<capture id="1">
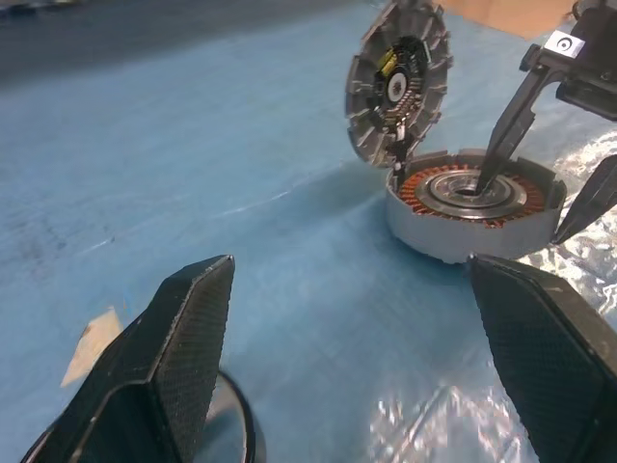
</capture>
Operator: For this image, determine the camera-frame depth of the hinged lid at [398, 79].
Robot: 0.216m
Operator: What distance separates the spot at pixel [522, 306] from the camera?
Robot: 0.078m
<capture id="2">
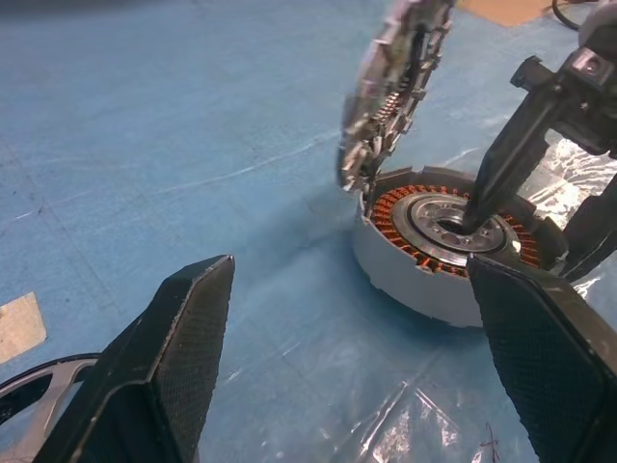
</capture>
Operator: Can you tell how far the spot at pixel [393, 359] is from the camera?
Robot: 0.165m
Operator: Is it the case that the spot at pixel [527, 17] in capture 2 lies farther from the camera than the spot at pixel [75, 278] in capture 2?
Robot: Yep
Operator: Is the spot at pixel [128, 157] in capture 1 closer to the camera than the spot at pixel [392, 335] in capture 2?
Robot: Nope
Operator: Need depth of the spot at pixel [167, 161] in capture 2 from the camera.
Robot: 0.231m
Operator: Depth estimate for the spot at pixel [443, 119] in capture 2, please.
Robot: 0.303m
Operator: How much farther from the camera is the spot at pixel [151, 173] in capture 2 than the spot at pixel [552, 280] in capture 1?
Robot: 0.147m
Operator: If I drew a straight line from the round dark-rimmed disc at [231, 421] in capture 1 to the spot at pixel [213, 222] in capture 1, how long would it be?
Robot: 0.128m
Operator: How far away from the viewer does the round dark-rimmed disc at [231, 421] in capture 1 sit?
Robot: 0.164m
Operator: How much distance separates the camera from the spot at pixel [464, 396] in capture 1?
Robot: 0.173m
